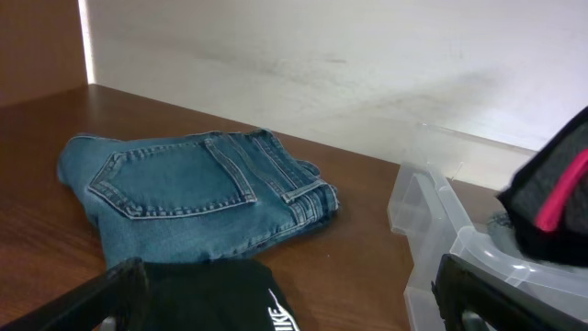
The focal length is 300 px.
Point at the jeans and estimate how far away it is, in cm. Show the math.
Position in the image: (197, 198)
Edges: (80, 201), (335, 194)
Size in pixels = √((335 - 80)² + (201 - 194)²) = 255 px
True size ≈ 28.0 cm
Distance = focal length · true size / size in pixels = 300 · 28.0 / 255 = 32.9 cm
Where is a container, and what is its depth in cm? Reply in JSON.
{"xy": [417, 211], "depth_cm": 37.4}
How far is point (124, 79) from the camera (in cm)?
65.7
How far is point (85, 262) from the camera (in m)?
0.284
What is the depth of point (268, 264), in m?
0.324
